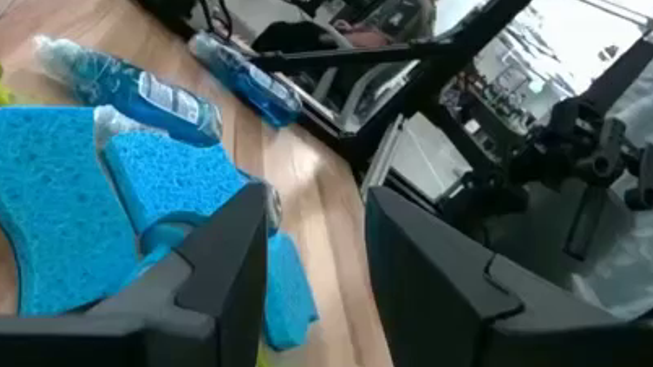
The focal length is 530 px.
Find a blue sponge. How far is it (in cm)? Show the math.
Pixel: (49, 195)
Edge pixels: (21, 108), (86, 302)
Size in pixels = √((86 − 21)² + (302 − 108)²) = 205 px
Physical size ≈ 10.3 cm
Distance from the camera = focal length × physical size / size in pixels = 530 × 10.3 / 205 = 26.6 cm
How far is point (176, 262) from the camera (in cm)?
7.2
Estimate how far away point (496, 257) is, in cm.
7.4
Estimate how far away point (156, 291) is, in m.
0.063
